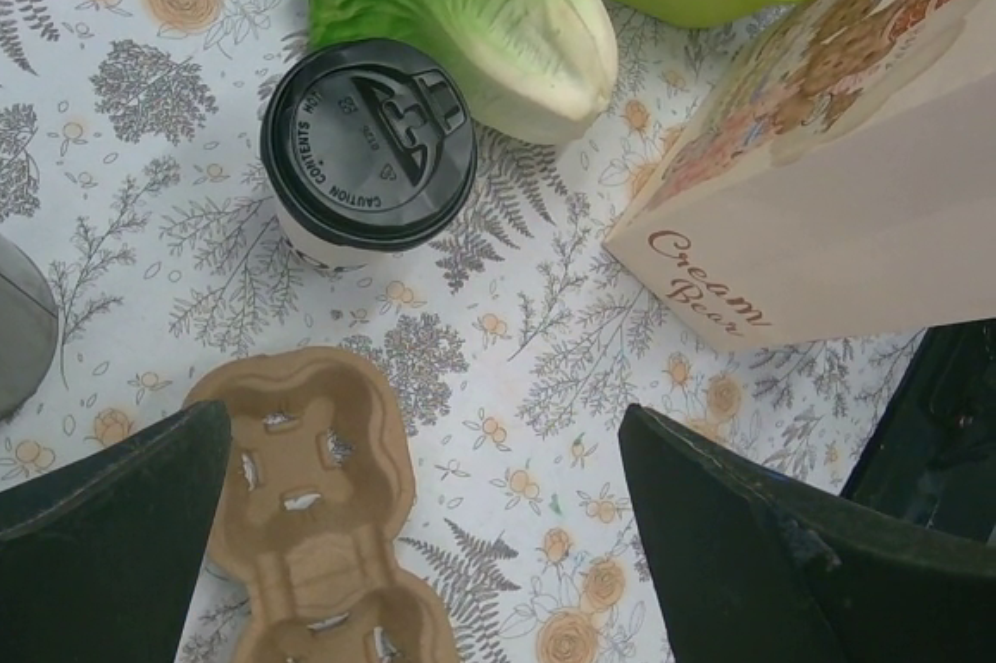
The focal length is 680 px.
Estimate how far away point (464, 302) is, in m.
0.399
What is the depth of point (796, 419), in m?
0.462
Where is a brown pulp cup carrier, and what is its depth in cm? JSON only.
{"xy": [347, 658], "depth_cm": 35.1}
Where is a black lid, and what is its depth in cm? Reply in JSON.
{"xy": [366, 133], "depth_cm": 27.0}
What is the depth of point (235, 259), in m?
0.363
